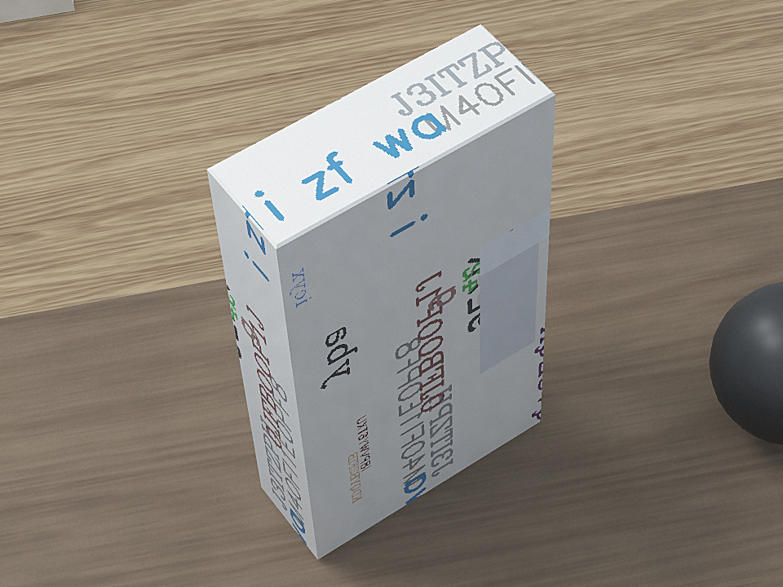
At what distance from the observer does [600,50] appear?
2.03 m

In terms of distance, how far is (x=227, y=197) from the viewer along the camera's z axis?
529mm

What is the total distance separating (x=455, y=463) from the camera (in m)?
0.66

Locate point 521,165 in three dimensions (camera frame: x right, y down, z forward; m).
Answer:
(0.038, -0.038, 0.559)

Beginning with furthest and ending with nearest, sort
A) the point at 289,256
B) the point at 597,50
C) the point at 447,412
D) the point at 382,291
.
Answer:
the point at 597,50, the point at 447,412, the point at 382,291, the point at 289,256

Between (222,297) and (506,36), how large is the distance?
54.13 inches

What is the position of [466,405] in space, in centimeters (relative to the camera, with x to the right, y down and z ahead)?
(2.5, 3.8, 63.8)

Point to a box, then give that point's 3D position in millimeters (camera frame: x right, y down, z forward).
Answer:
(391, 284), at (0, -3, 560)

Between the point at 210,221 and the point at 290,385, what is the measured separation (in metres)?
1.35

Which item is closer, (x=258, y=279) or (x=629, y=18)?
(x=258, y=279)

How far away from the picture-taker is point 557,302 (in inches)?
28.06

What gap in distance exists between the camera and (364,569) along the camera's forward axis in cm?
64.6

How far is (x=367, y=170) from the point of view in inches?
20.83

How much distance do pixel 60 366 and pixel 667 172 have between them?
4.253 ft

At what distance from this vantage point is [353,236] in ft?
1.75

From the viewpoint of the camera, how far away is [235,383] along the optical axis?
69.5 centimetres

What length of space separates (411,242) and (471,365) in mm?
83

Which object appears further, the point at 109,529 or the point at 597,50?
the point at 597,50
